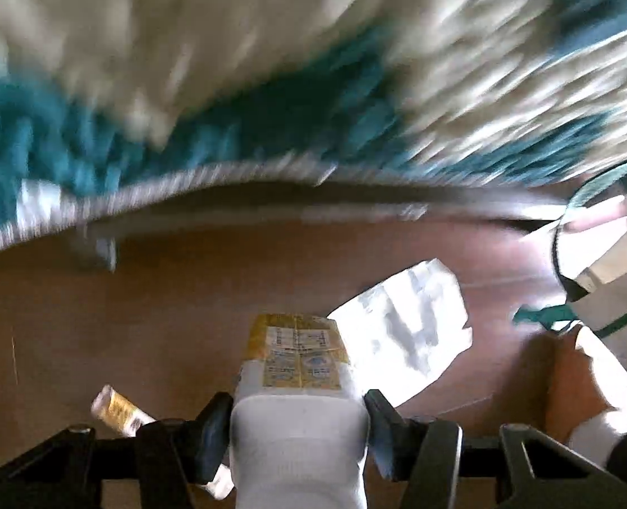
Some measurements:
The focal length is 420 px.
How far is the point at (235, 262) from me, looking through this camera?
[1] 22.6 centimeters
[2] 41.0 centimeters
2
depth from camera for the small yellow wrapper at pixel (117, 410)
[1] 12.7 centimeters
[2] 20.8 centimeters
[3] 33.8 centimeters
3
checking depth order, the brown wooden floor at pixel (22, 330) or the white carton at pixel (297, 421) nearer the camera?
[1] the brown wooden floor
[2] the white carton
2
